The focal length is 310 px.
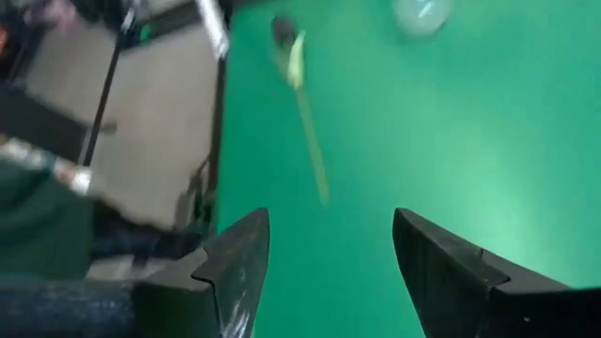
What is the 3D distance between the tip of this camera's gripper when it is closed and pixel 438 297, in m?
0.042

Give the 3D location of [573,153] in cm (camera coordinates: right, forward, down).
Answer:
(27.4, 30.7, -1.7)

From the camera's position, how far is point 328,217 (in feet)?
1.208

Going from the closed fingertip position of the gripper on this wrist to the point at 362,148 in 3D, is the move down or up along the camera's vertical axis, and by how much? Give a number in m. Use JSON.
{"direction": "up", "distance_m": 0.046}

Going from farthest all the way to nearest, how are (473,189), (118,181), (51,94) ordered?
1. (51,94)
2. (118,181)
3. (473,189)

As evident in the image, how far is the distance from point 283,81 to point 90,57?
104.86 inches

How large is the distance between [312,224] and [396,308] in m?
0.129

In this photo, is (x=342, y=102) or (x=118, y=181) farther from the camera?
(x=118, y=181)

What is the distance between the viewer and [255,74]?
50.8cm

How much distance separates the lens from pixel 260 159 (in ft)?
1.432

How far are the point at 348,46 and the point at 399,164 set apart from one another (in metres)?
0.214

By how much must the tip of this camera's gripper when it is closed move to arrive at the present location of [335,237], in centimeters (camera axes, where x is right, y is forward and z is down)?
(2.6, 24.7, 6.0)

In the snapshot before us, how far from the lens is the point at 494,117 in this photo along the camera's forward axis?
34.8 cm

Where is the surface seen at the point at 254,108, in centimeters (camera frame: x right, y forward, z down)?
(-7.8, 47.8, -9.7)

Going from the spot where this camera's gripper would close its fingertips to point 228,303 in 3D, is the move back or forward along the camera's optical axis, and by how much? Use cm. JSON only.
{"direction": "back", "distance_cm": 4.4}

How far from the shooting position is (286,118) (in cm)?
45.0

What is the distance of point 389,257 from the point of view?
1.071 ft

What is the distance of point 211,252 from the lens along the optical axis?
0.071m

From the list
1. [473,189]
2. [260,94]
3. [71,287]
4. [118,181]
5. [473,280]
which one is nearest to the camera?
[71,287]

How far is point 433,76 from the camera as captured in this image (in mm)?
396

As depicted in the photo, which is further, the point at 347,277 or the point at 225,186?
the point at 225,186

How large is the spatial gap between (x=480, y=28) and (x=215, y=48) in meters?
0.436

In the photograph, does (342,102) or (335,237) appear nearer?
(335,237)

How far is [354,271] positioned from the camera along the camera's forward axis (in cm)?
33.3

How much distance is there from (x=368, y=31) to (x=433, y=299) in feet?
1.513

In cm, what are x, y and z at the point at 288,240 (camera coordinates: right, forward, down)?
(-1.9, 37.3, 8.7)

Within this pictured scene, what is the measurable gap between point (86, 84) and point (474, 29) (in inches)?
104.34
